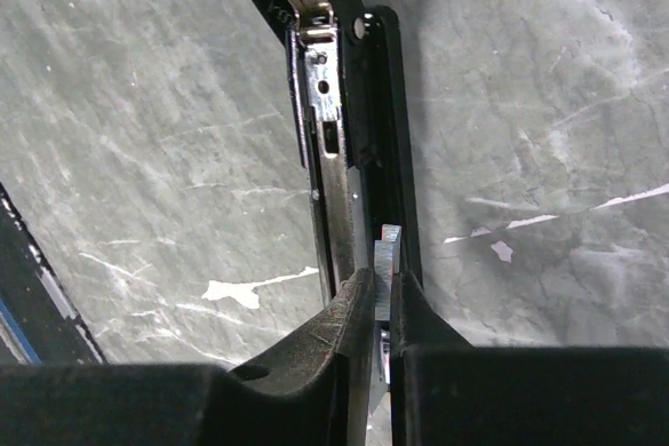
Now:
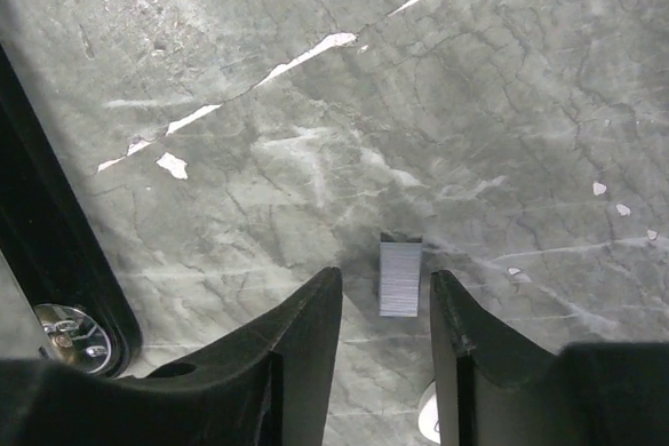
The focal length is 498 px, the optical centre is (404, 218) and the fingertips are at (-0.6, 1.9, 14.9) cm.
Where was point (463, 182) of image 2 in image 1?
out of view
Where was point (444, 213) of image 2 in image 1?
out of view
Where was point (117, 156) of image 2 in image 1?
[462, 235]
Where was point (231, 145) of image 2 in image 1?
[555, 247]
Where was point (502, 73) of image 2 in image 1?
out of view
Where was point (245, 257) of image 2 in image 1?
[534, 330]
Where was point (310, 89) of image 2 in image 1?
[637, 220]
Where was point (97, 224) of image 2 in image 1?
[428, 278]
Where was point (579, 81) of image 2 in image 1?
out of view
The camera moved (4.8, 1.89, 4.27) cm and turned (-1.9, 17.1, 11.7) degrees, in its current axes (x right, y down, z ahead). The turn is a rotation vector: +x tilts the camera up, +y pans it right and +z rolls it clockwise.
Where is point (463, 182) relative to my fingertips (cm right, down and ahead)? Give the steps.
Match in image 1: out of view, so can't triangulate
Estimated depth ~ 14.3 cm
Right of the camera = (x - centre x) * depth / focal length = (463 - 404) * 14.3 / 498 = 1.7 cm
Down from the camera = (y - centre y) * depth / focal length = (182 - 218) * 14.3 / 498 = -1.0 cm
Offset = (right, down, depth) - fingertips = (1.7, -1.0, 14.3) - (-0.6, 1.9, 14.9) = (2.3, -2.9, -0.6) cm
Would the fingertips close on that exact spot? no
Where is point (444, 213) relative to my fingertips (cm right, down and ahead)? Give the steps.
Match in image 1: out of view, so can't triangulate
Estimated depth ~ 14.7 cm
Right of the camera = (x - centre x) * depth / focal length = (444 - 404) * 14.7 / 498 = 1.2 cm
Down from the camera = (y - centre y) * depth / focal length = (213 - 218) * 14.7 / 498 = -0.1 cm
Offset = (right, down, depth) - fingertips = (1.2, -0.1, 14.7) - (-0.6, 1.9, 14.9) = (1.8, -2.0, -0.2) cm
Would the fingertips close on that exact spot? maybe
